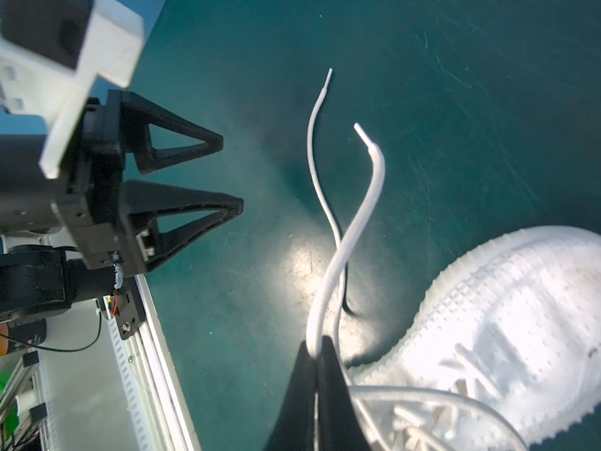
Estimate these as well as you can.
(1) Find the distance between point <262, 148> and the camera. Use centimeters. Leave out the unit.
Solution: 28.2
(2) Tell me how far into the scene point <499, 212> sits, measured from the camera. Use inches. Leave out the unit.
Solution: 6.5
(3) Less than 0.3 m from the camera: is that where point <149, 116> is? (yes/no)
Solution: Yes.
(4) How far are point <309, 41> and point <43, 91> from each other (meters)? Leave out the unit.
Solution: 0.216
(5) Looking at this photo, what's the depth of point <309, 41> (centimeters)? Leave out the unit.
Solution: 24.6
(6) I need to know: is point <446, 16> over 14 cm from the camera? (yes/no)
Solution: Yes.
